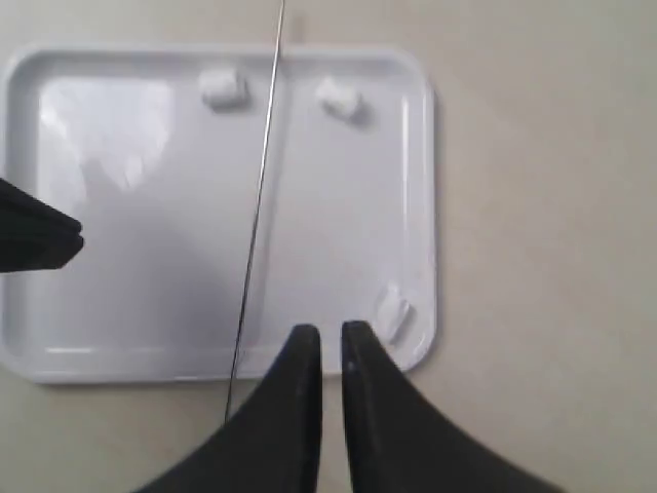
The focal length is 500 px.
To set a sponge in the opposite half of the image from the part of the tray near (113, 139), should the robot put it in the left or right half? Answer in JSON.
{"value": "right"}
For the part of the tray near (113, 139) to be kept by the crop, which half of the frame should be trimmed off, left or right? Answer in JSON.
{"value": "right"}
